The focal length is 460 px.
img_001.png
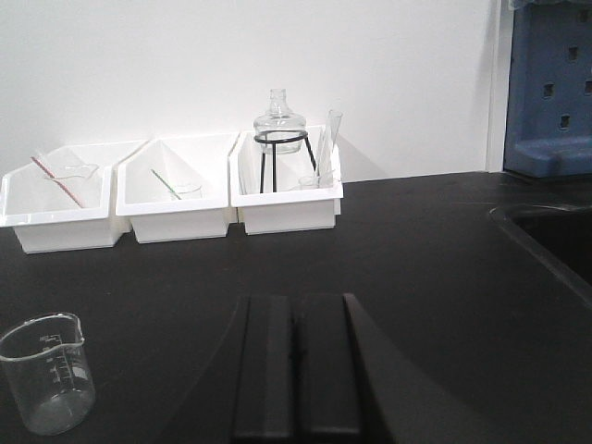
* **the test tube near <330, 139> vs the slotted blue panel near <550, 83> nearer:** The test tube
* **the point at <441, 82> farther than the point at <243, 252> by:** 202 mm
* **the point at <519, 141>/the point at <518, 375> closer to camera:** The point at <518, 375>
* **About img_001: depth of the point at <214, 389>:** 80 mm
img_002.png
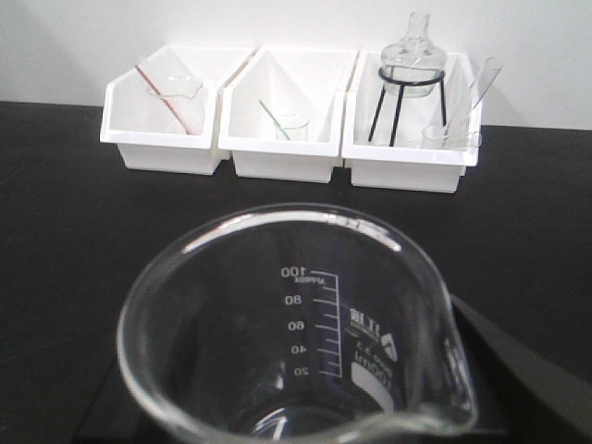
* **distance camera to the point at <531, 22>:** 645 mm
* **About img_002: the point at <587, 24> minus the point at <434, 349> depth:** 536 mm
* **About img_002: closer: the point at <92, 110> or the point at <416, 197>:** The point at <416, 197>
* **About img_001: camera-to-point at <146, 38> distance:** 768 mm
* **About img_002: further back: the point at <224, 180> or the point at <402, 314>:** The point at <224, 180>
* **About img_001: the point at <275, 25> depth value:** 767 mm
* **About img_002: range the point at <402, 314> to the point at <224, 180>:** 522 mm
